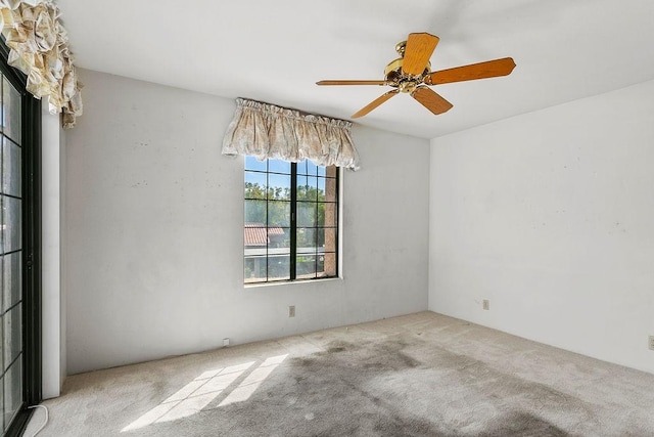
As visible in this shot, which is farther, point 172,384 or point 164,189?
point 164,189

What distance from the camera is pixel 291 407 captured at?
2.37 meters

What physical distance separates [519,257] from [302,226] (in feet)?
8.37

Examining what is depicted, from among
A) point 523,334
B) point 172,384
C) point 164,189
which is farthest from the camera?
point 523,334

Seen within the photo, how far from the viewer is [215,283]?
3414 millimetres

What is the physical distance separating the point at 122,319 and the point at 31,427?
97cm

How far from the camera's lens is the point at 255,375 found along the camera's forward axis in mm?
2855

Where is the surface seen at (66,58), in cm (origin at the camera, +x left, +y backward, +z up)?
(176, -232, 108)

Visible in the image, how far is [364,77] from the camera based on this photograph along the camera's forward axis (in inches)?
118

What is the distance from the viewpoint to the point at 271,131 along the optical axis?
11.9 ft

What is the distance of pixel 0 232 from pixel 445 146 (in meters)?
4.71

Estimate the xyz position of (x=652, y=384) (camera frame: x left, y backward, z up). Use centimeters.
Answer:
(-266, -280, -135)

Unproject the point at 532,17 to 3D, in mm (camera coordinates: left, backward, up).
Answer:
(-1285, -2139, 1250)

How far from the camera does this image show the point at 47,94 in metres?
2.03

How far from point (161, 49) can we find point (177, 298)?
2.13m

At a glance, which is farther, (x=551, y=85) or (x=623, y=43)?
(x=551, y=85)

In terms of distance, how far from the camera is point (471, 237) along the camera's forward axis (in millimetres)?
4508

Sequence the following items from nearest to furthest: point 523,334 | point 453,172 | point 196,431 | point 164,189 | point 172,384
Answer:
point 196,431
point 172,384
point 164,189
point 523,334
point 453,172

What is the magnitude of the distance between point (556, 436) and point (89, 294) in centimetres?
355

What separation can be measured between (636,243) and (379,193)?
2.63 meters

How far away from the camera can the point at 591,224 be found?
339 centimetres

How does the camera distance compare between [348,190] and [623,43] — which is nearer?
[623,43]

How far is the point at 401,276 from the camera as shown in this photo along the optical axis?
4.78m
